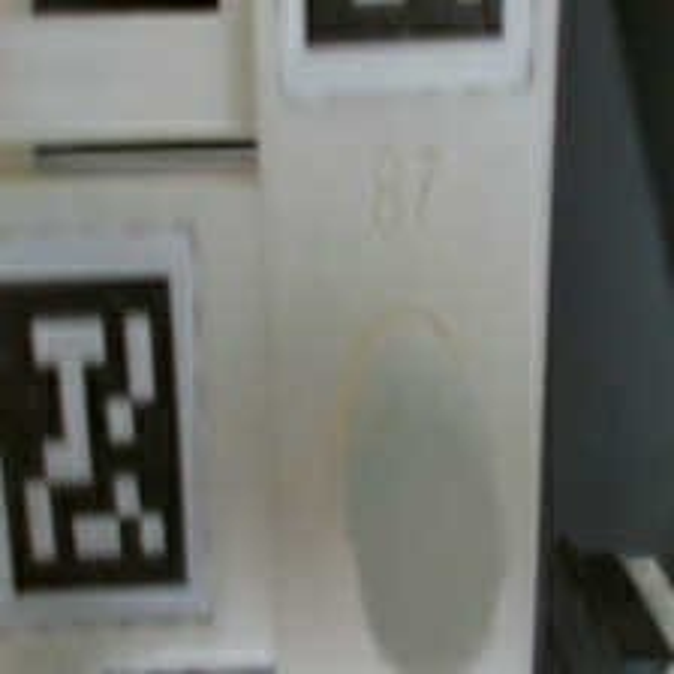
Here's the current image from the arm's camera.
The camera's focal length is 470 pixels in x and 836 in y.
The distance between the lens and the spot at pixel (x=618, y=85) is 145 mm.
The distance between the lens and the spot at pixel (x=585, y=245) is 152 mm.
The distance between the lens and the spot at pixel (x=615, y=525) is 165 mm.
